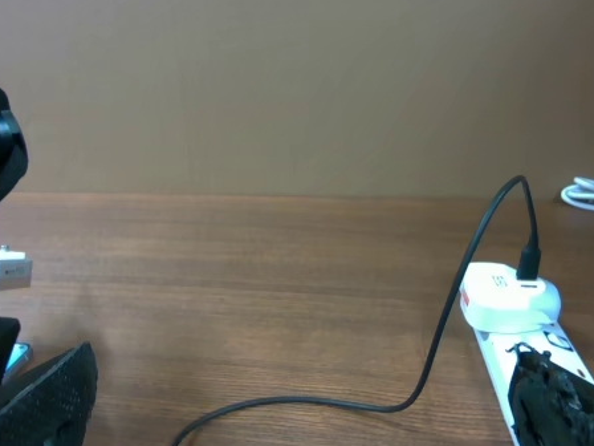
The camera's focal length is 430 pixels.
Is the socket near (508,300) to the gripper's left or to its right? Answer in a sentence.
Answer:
The socket near (508,300) lies to the gripper's right.
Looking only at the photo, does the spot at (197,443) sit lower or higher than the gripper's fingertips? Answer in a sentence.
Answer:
The spot at (197,443) is lower in the photo.
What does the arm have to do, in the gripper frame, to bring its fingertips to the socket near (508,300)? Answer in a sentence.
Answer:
The gripper should go 15.4 cm to the right, 12.5 cm down and 19.8 cm forward.
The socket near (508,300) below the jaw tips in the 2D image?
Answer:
No.
